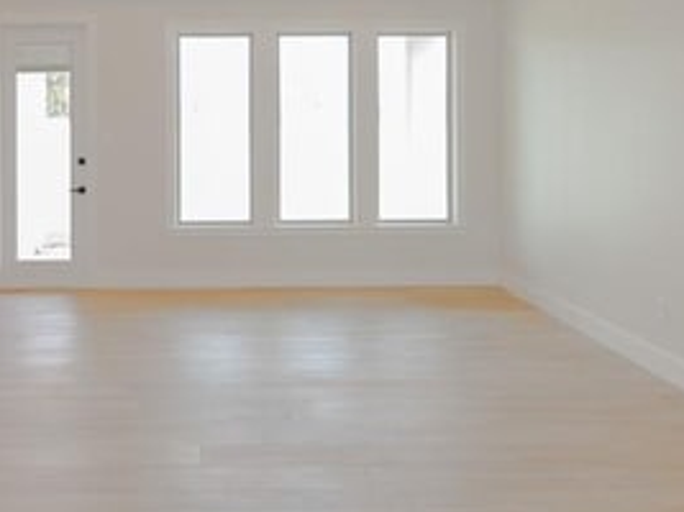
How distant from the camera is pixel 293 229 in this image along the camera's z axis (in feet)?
22.5

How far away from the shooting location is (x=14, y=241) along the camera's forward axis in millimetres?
6489

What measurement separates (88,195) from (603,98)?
163 inches

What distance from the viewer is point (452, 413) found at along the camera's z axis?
12.7 ft

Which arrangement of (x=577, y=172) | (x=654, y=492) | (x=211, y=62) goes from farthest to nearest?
(x=211, y=62) → (x=577, y=172) → (x=654, y=492)

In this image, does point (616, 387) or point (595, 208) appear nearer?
point (616, 387)

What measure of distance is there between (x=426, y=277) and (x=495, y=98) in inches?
67.1

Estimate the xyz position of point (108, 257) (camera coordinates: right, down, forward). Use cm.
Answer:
(-205, 1, 659)

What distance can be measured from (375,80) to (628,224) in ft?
8.84

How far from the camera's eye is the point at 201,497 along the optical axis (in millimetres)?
2898

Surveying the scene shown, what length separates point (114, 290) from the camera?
6572 mm

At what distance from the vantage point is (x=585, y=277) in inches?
219

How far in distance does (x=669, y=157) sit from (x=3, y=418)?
373cm

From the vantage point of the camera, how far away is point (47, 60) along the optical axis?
6.29 meters

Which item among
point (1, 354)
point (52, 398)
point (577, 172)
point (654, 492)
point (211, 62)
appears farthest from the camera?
point (211, 62)

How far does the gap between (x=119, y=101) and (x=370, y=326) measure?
2.91 m

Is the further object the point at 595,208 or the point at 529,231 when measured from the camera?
the point at 529,231

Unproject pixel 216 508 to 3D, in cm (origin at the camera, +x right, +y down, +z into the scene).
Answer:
(-46, 87, 283)

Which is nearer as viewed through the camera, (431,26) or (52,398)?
(52,398)

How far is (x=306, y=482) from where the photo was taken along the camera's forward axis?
10.0 ft

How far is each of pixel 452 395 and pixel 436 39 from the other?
385 cm

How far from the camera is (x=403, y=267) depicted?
23.1 ft

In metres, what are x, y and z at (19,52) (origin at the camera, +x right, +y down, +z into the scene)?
(-2.81, -1.76, 6.22)
